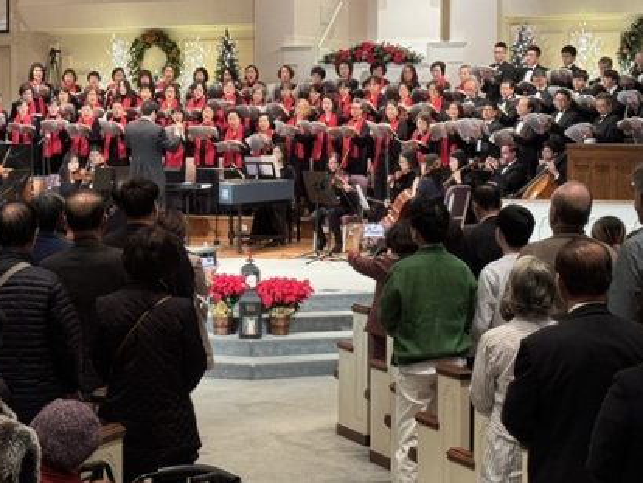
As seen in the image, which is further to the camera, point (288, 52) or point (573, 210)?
point (288, 52)

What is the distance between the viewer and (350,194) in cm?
1288

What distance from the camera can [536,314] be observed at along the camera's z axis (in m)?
4.15

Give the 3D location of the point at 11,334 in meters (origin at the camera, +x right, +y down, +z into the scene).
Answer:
(-0.96, 0.29, 4.21)

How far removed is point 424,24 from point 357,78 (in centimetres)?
290

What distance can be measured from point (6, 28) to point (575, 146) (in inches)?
425

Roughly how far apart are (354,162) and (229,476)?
1019 cm

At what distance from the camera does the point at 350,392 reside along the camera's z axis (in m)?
7.65

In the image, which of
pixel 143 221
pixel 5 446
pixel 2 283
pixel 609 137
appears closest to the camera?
pixel 5 446

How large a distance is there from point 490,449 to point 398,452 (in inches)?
69.4

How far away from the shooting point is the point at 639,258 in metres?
4.82

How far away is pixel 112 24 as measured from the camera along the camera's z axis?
19367 mm

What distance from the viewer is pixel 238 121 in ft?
46.9

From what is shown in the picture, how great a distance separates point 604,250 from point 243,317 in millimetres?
6443

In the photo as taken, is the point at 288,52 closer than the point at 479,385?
No

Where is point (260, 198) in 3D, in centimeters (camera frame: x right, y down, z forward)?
(-57, -40, 1264)

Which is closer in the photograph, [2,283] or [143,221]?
[2,283]

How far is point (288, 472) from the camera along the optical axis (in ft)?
22.6

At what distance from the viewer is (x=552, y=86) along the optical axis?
14216mm

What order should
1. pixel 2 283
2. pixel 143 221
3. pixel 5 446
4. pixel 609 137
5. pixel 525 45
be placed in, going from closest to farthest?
pixel 5 446 → pixel 2 283 → pixel 143 221 → pixel 609 137 → pixel 525 45

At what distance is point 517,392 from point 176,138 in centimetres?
997

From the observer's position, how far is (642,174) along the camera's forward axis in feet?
16.6

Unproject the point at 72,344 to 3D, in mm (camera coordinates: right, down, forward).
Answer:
(-777, 320, 4232)
